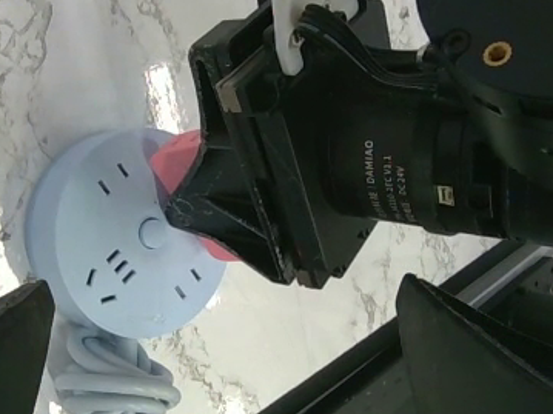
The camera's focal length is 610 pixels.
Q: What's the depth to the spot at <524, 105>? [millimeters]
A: I'd estimate 110 mm.
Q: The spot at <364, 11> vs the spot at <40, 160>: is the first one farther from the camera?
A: No.
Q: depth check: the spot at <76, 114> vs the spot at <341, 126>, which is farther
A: The spot at <76, 114> is more distant.
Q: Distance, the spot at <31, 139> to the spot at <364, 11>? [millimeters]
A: It's about 159 mm.
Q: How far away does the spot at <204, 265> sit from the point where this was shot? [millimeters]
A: 306 mm, roughly.
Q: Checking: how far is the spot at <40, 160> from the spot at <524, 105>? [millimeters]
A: 224 mm
